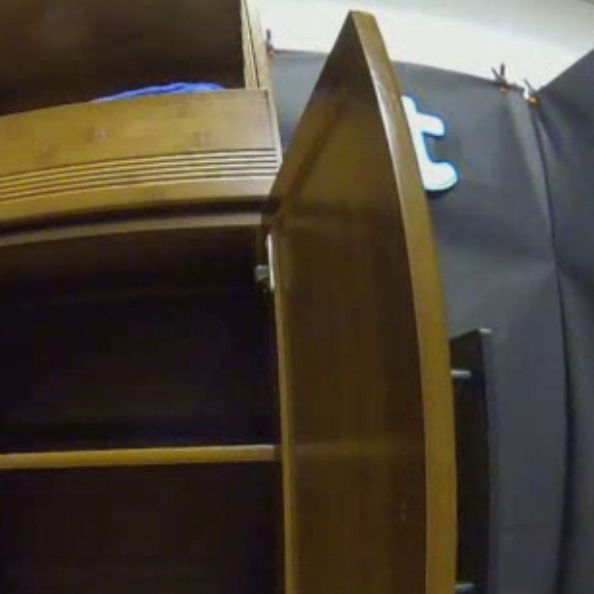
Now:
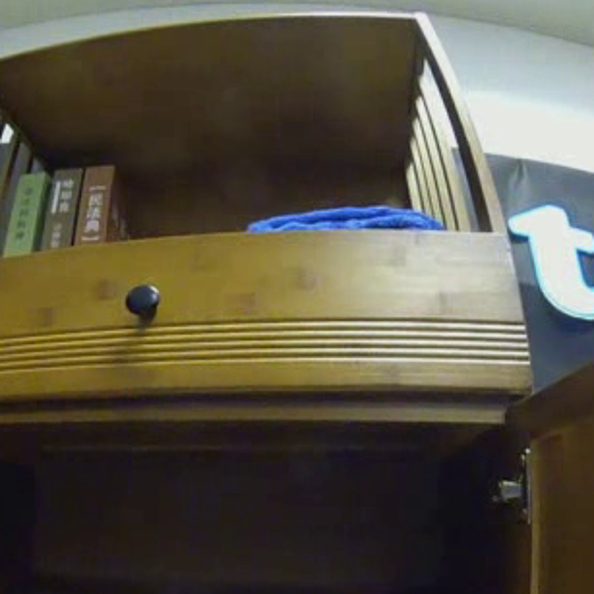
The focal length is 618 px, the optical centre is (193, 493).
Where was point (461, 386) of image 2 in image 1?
[218, 196]
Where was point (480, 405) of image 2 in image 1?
[241, 212]
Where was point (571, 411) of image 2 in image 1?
[285, 195]
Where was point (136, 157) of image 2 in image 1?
out of view
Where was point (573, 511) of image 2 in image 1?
[295, 270]
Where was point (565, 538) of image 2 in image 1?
[293, 295]
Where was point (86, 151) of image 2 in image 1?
out of view
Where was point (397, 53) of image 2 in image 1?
out of view
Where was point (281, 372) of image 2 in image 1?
[68, 202]
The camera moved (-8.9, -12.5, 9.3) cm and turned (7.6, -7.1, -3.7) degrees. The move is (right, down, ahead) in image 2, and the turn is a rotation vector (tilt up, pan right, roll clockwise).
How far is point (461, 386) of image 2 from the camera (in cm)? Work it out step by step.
Match in image 1: (218, 196)
Lens distortion: too large to triangulate
Estimated depth ~ 38.5 cm
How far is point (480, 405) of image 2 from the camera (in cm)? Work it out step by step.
Match in image 1: (241, 212)
Lens distortion: too large to triangulate
Estimated depth ~ 39.1 cm
